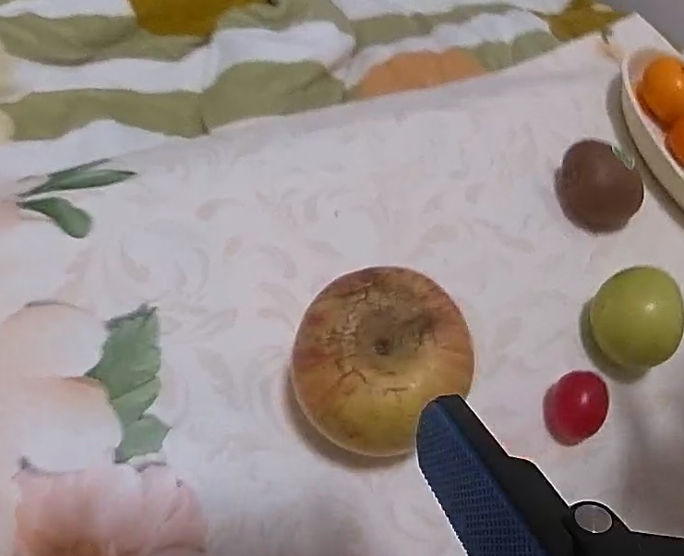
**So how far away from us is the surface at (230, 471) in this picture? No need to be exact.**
22 cm

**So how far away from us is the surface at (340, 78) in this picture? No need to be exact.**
58 cm

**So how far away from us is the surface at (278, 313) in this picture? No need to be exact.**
26 cm

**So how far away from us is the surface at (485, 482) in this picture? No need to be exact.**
9 cm

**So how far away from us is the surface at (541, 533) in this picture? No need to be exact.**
8 cm

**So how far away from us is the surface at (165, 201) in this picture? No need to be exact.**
27 cm

